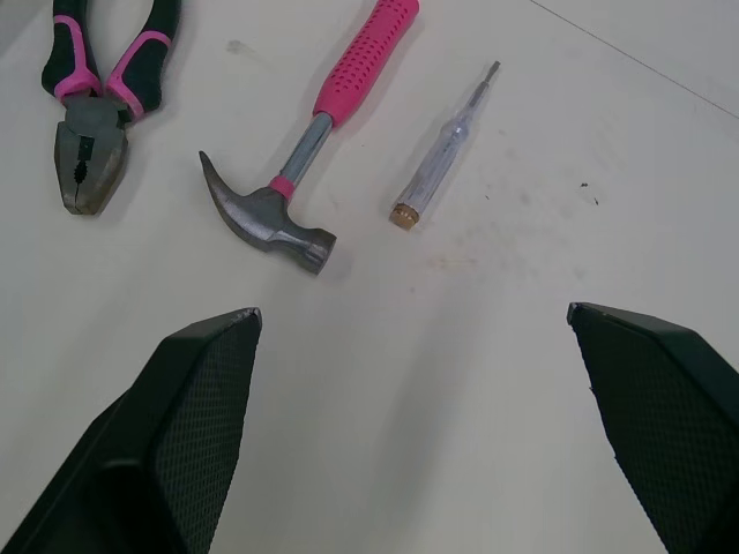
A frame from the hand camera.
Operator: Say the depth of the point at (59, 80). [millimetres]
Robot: Somewhere near 202 millimetres.
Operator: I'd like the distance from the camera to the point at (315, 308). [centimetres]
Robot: Roughly 20.6 centimetres.
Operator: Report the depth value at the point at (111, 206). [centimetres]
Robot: Approximately 20.1 centimetres.
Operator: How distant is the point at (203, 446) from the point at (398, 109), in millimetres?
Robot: It comes to 220 millimetres.
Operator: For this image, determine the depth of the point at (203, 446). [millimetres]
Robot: Depth: 69 millimetres.
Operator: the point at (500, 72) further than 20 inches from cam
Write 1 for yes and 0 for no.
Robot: 0
